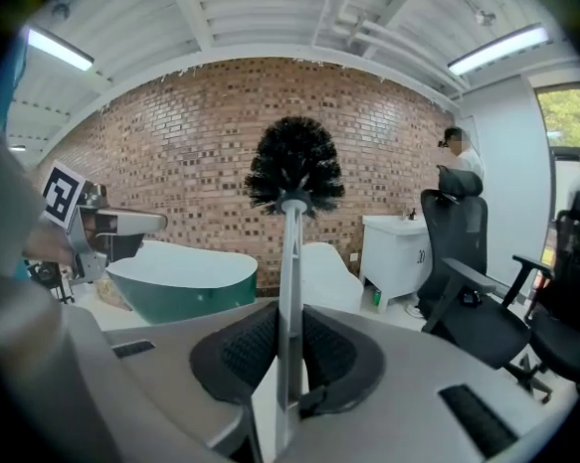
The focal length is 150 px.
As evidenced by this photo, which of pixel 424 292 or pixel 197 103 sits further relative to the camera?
pixel 197 103

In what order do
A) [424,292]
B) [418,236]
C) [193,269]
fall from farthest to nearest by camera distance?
[193,269] → [418,236] → [424,292]

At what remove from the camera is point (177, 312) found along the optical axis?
777mm

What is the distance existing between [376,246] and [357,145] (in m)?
1.00

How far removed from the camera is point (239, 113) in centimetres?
110.4

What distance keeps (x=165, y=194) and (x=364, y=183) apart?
1.98 m

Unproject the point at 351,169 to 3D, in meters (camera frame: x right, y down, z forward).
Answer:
(0.596, -0.599, 1.319)

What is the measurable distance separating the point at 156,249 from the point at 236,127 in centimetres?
139.6

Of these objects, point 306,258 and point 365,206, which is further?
point 365,206

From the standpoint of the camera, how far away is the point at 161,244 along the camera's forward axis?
4.051 ft

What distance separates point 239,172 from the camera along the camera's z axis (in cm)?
123.6

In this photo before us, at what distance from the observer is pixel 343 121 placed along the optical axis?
1200mm

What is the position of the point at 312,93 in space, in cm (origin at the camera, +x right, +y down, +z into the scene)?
(21.8, -131.6, 110.9)

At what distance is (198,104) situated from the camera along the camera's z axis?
3.373ft

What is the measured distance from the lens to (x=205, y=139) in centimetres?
112.9

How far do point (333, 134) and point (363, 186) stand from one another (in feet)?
1.91

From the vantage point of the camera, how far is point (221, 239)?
1361 millimetres

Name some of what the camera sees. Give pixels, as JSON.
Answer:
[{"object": "grey handle", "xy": [289, 276]}]
